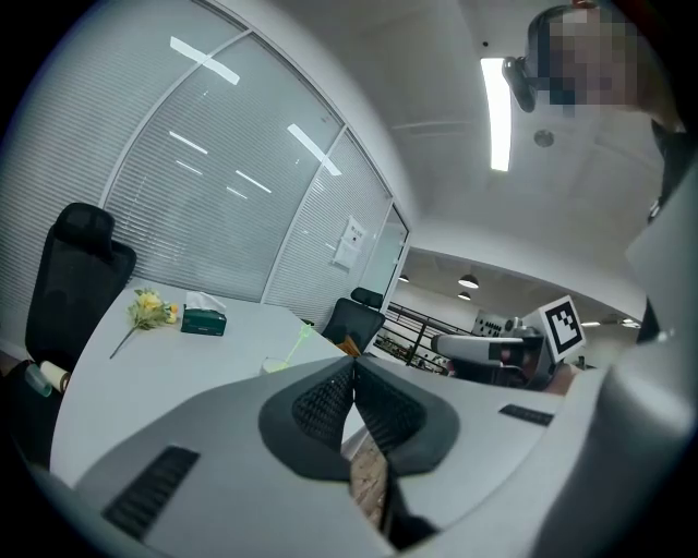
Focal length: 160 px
Give a pixel on any cup, and its distance along the optical axis in m. If something is missing from the image, reply "not visible".
column 275, row 365, 0.39 m
